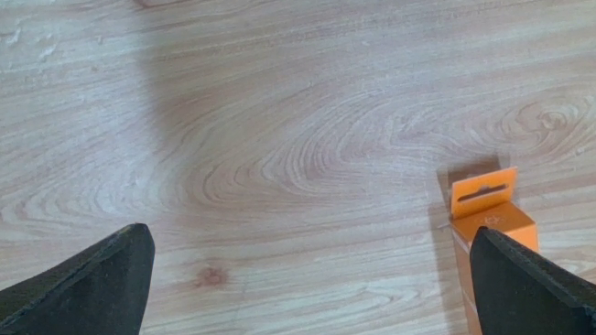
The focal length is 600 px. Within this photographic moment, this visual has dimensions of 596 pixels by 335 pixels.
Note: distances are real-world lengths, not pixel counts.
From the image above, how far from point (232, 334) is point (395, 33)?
7.08 inches

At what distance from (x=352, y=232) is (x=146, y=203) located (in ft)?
0.35

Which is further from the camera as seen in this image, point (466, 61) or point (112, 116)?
point (466, 61)

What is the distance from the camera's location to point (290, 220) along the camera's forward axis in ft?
1.02

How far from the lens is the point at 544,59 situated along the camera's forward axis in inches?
12.20

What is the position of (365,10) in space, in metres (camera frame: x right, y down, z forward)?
(0.033, -0.077, 0.289)

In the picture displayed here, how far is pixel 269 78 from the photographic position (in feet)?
0.95

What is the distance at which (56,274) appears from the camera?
108mm

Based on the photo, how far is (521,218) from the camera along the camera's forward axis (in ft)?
1.00

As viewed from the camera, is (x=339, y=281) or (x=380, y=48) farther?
(x=339, y=281)

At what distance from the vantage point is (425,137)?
0.31 metres

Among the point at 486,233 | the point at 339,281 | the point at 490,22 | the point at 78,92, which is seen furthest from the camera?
the point at 339,281

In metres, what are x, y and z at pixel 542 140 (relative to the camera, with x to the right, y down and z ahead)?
(0.134, -0.015, 0.322)

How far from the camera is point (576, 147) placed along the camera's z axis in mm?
326

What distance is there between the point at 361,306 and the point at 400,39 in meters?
0.15

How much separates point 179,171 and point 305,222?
70 millimetres

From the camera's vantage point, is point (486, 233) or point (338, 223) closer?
point (486, 233)

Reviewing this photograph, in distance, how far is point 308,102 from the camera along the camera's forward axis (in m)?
0.30

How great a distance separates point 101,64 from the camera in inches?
10.87

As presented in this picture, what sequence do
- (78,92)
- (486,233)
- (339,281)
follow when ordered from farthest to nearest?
(339,281)
(78,92)
(486,233)

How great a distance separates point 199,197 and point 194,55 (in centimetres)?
7.0

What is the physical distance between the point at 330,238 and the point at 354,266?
2.2 cm

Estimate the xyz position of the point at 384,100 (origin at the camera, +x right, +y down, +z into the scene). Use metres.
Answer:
(0.044, -0.034, 0.302)
